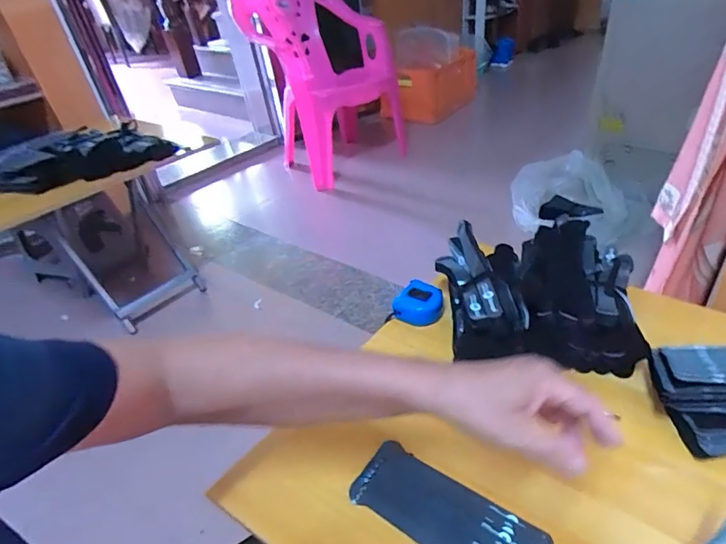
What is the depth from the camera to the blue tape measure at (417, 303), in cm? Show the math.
Edge pixels: (391, 303), (443, 303)
Actual size across the line of sight ≈ 7.8 cm
Apparent size = 443 - 391 = 52 px
Focal length ≈ 470 px
Distance = focal length × actual size / apparent size = 470 × 7.8 / 52 = 70.5 cm
